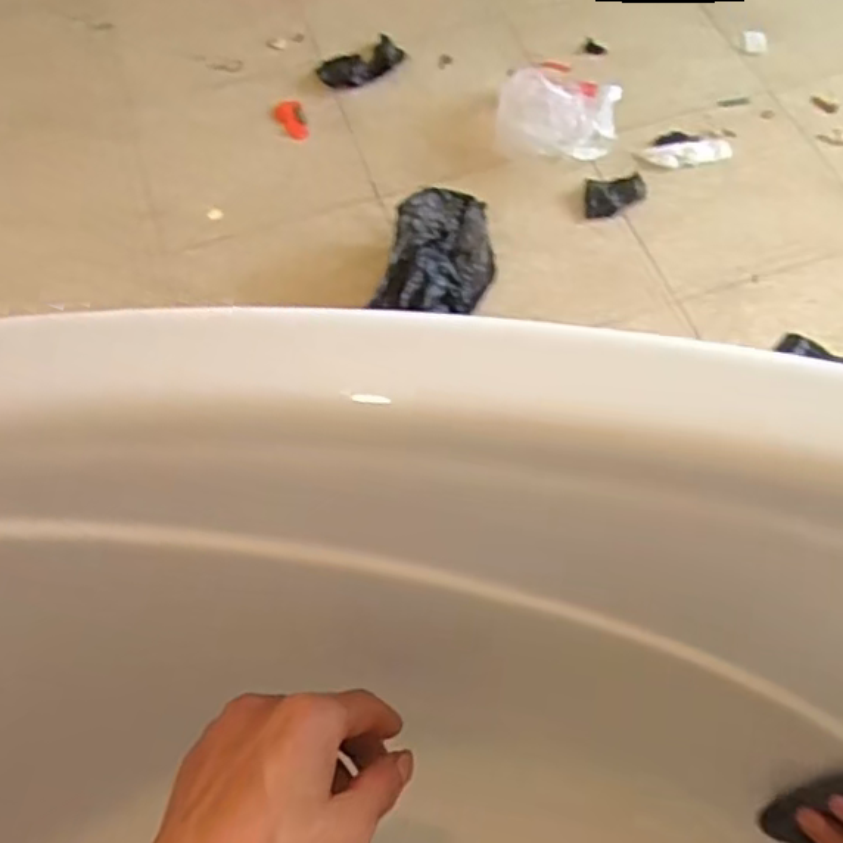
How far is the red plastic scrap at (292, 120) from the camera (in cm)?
120.3
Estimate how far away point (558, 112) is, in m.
1.144
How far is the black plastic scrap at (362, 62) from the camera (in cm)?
125.7
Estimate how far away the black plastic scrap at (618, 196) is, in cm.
112.0
